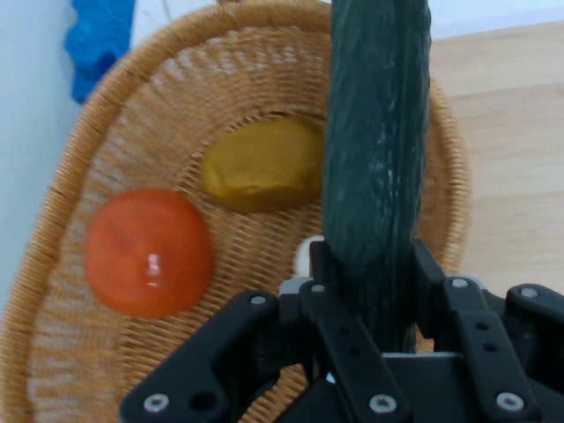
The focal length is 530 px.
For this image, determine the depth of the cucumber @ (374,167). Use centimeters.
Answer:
17.2 cm
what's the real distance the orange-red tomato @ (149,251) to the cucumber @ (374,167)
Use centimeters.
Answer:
19.8 cm
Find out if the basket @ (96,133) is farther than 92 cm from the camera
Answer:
No
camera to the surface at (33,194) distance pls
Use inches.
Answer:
22.6 in
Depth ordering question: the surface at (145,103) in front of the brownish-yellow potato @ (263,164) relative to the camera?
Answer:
No
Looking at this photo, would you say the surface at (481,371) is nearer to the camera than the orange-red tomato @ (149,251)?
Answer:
Yes
